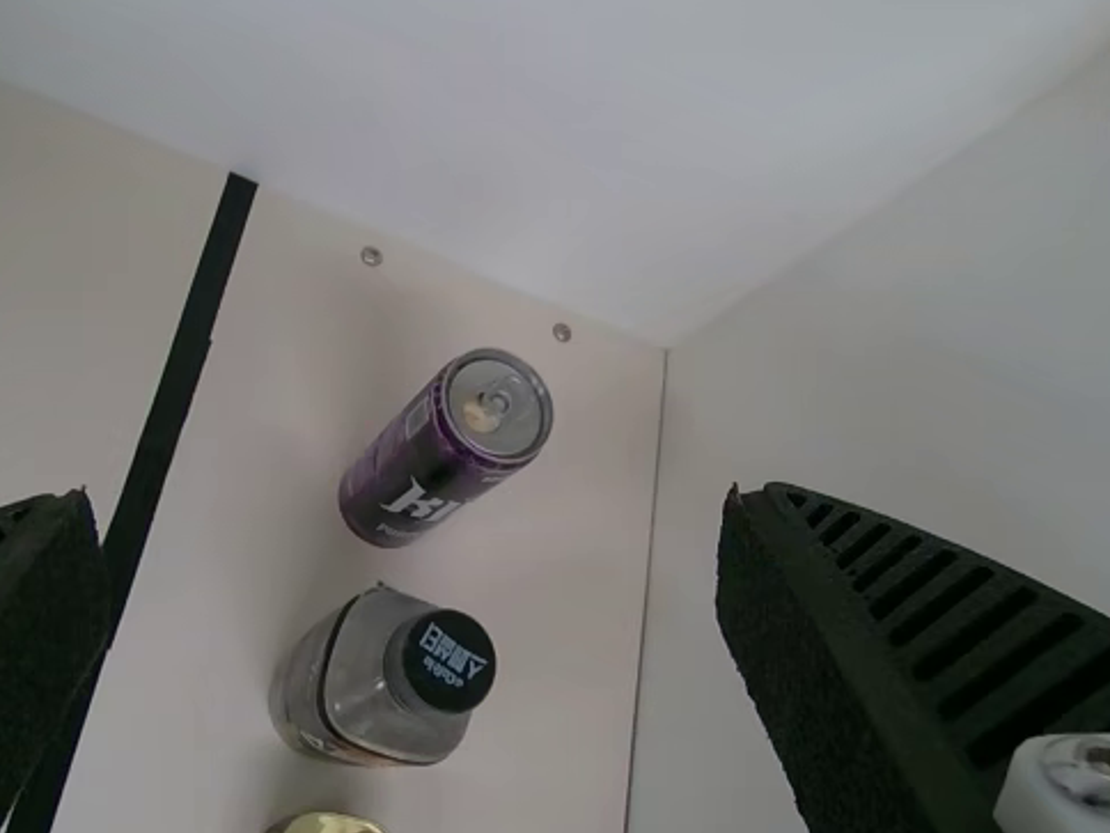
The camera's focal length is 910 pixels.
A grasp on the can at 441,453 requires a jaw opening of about 5.3 centimetres.
